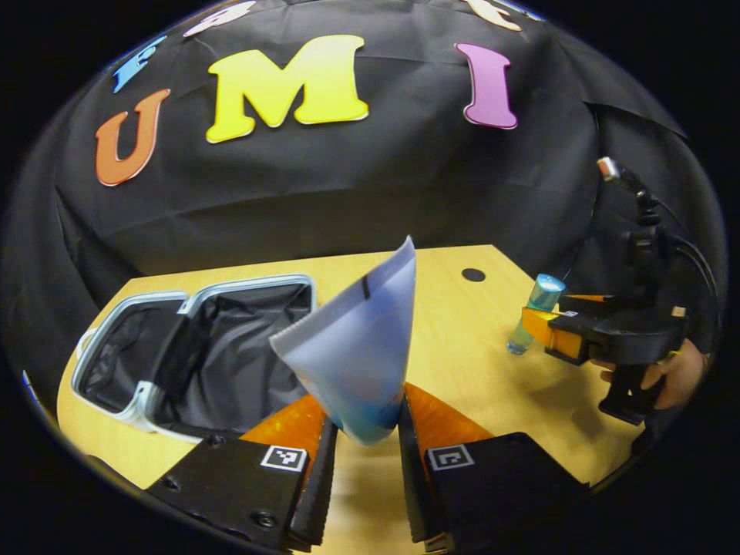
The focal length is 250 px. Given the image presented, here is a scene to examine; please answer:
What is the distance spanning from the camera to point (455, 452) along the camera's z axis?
0.201 feet

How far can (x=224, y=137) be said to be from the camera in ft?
1.242

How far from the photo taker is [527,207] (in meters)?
0.566

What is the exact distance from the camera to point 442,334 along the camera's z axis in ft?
1.235

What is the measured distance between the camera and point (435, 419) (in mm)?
93

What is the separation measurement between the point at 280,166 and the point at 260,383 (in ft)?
1.502

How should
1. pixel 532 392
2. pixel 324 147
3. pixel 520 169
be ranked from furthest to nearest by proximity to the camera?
pixel 520 169 > pixel 324 147 > pixel 532 392

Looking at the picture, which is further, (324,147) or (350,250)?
(350,250)

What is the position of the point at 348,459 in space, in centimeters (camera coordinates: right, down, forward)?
(-2.5, 23.0, 20.3)

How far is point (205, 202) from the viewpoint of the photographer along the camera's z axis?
0.455 m

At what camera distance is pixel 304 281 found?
0.394 metres

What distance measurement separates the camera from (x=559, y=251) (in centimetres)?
60.7

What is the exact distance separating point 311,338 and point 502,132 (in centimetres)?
67.0

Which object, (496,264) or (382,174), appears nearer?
(382,174)

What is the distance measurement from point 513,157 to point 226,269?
0.815m

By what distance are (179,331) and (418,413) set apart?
366 millimetres

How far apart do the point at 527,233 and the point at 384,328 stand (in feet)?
2.392

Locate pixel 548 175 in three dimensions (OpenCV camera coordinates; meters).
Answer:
(0.485, -0.321, 0.489)

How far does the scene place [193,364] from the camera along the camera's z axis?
28.5cm

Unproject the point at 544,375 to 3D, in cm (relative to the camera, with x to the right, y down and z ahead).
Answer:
(26.6, 16.9, 27.9)

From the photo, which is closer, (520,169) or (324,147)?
(324,147)

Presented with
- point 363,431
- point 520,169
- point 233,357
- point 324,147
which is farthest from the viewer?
point 520,169

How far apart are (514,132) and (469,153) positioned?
6.48 inches
